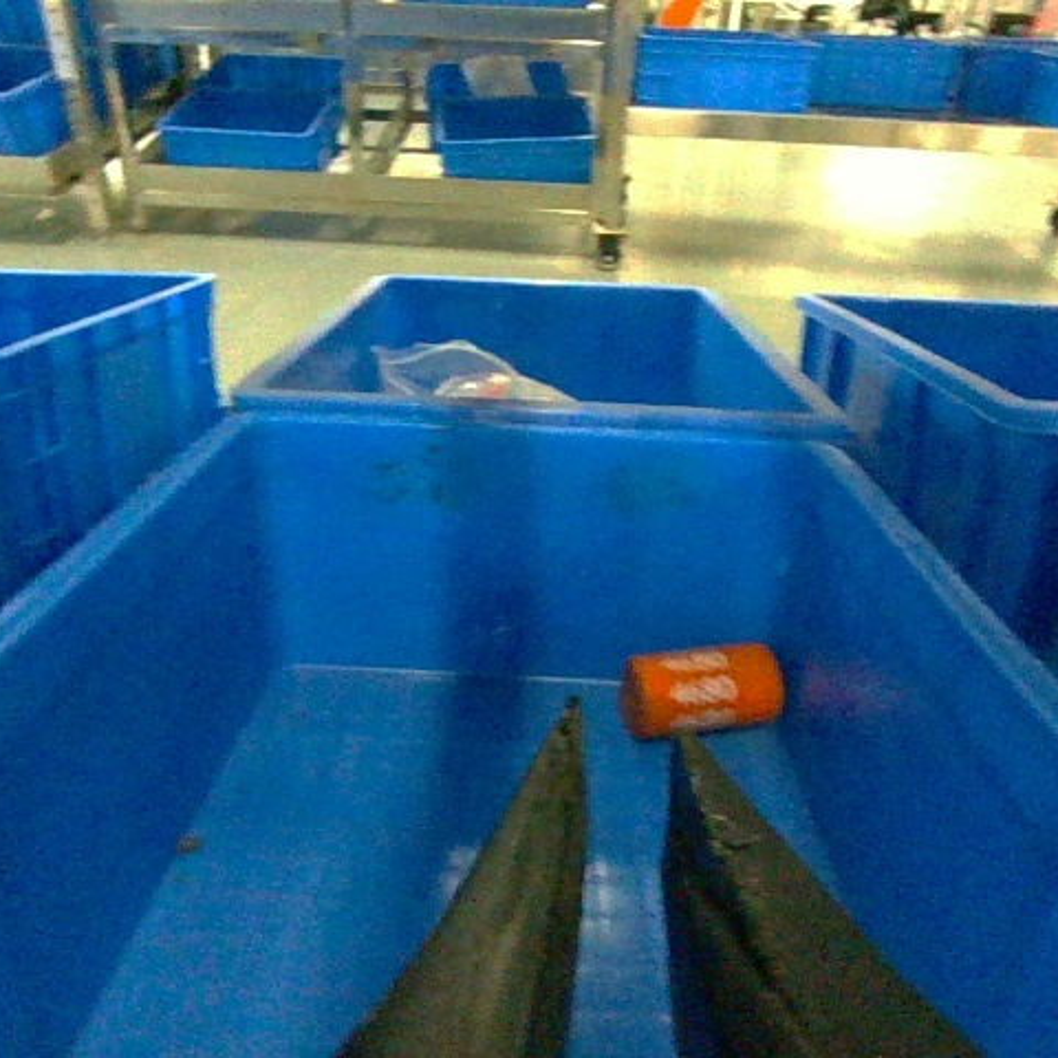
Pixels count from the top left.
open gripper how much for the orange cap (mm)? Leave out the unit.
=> 46
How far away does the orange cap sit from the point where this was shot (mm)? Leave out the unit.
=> 466
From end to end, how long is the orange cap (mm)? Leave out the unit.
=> 86
